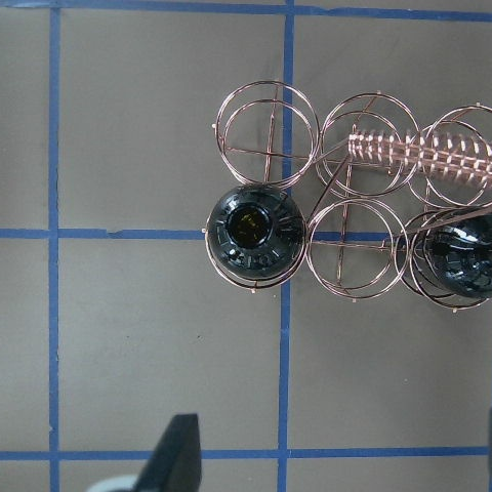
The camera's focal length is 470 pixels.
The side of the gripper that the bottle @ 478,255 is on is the right.
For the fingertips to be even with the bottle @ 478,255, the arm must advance 18 cm.
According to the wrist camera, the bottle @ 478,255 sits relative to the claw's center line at 4 cm up.
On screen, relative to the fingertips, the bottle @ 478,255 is higher.
